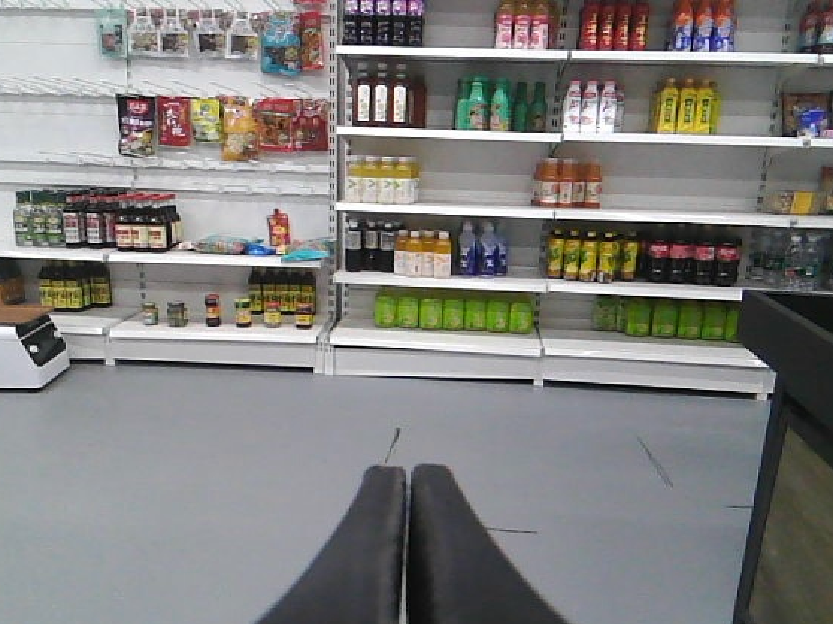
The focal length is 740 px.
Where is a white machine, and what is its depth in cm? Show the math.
Position in the image: (0, 347)
Opposite edges: (3, 306), (3, 387)
Size in pixels = 387 - 306 = 81 px
Physical size ≈ 33.0 cm
Depth = focal length × physical size / size in pixels = 740 × 33.0 / 81 = 301.5 cm
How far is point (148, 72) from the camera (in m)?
3.181
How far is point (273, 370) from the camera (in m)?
3.104
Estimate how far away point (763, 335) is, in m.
1.293
